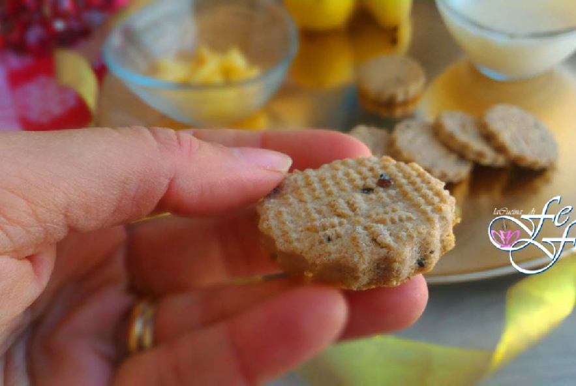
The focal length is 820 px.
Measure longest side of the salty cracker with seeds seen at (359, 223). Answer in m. 0.048
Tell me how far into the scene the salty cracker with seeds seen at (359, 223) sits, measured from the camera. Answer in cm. 19.8
